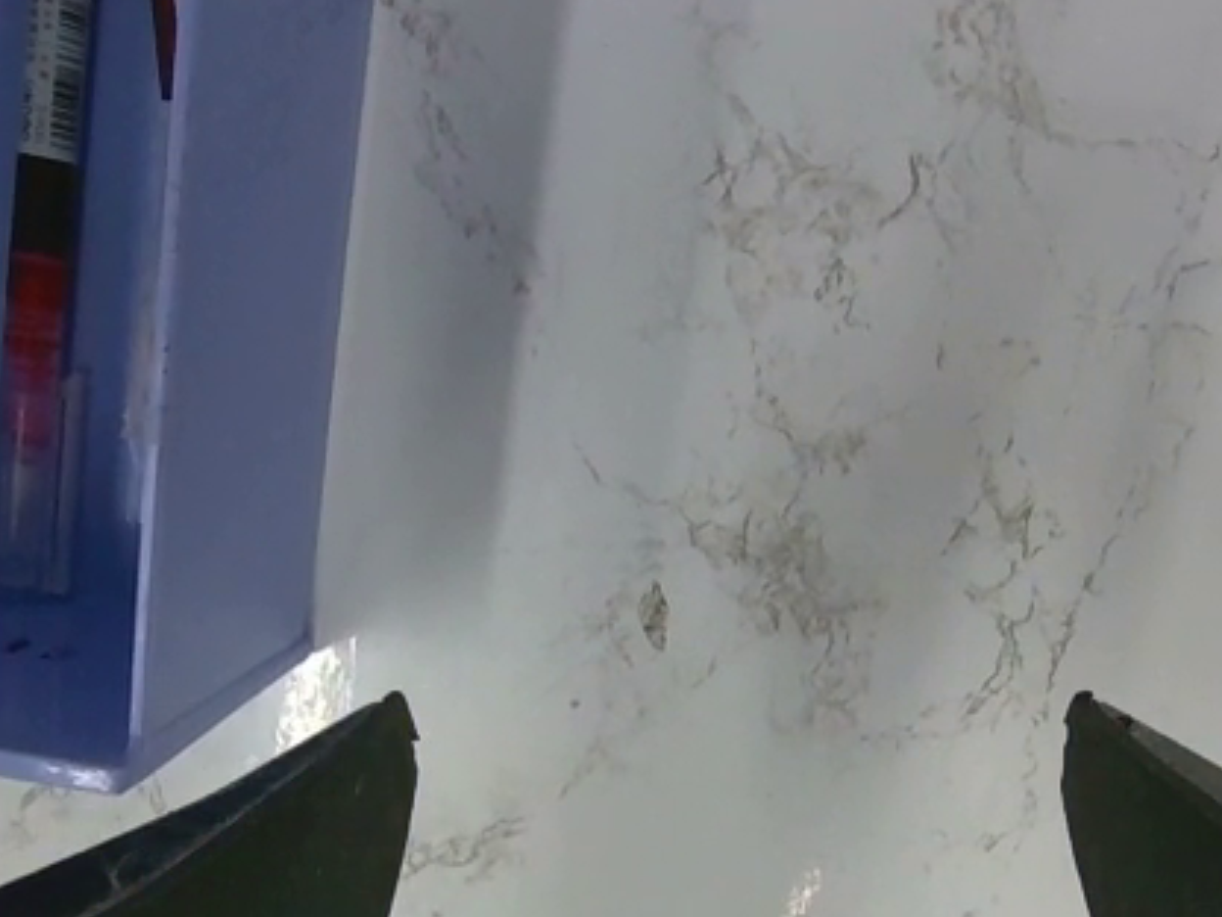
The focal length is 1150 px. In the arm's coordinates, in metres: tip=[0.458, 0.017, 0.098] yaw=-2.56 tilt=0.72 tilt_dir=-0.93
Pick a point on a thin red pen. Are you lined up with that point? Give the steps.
Thin red pen: pixel (51, 192)
Spot straight below the gripper: (759, 618)
Gap right in the image ≈ -0.130 m
Gap up in the image ≈ 0.082 m
Image right, in the arm's axes = (cos(yaw), sin(yaw)) = (cos(-2.56), sin(-2.56)) = (-0.836, -0.549)
Image up, in the arm's axes = (-sin(yaw), cos(yaw)) = (0.549, -0.836)
Move = gap right · image right + gap up · image up = -0.130 · (-0.836, -0.549) + 0.082 · (0.549, -0.836) = (0.154, 0.003) m
New position = tip + move = (0.458, 0.017) + (0.154, 0.003) = (0.612, 0.020) m
Length of the move = √(0.154² + 0.003²) = 0.154 m
Lined up (within 0.02 m)? 0.154 ≥ 0.02, so no
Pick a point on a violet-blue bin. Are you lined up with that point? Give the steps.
Violet-blue bin: pixel (254, 304)
Spot straight below the gripper: (759, 618)
Gap right in the image ≈ -0.079 m
Gap up in the image ≈ 0.059 m
Image right, in the arm's axes = (cos(yaw), sin(yaw)) = (cos(-2.56), sin(-2.56)) = (-0.836, -0.549)
Image up, in the arm's axes = (-sin(yaw), cos(yaw)) = (0.549, -0.836)
Move = gap right · image right + gap up · image up = -0.079 · (-0.836, -0.549) + 0.059 · (0.549, -0.836) = (0.098, -0.006) m
New position = tip + move = (0.458, 0.017) + (0.098, -0.006) = (0.556, 0.011) m
Length of the move = √(0.098² + (-0.006)²) = 0.098 m
Lined up (within 0.02 m)? 0.098 ≥ 0.02, so no
